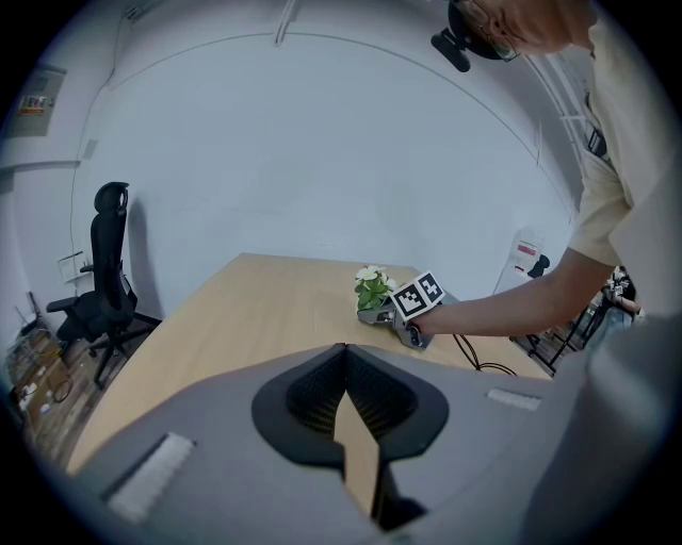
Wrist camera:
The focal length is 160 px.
1. Of the spot at [254, 252] and the plant near [371, 286], which sits deeper in the scene? Reply in plain English.
The farther one is the spot at [254, 252].
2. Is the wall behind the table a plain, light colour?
Yes, it is.
3. Judging from the image, how far is the spot at [407, 130] from the plant near [371, 286] (meters)? Reply in plain English.
Around 0.940 m.
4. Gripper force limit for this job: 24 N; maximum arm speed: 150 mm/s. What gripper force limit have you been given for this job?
24 N
5. Is the spot at [460, 244] in front of the spot at [326, 315], as seen from the camera? (yes/no)
no
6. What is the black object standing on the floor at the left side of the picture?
It is an office chair with a headrest.
7. how far away is the spot at [433, 265] from the camera in this shot
Use meters. Reply in plain English.
Looks like 1.059 m.
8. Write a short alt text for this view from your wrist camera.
A person in a light short-sleeved top reaches across a wooden table with a hand-held gripper beside a white-flowered plant.
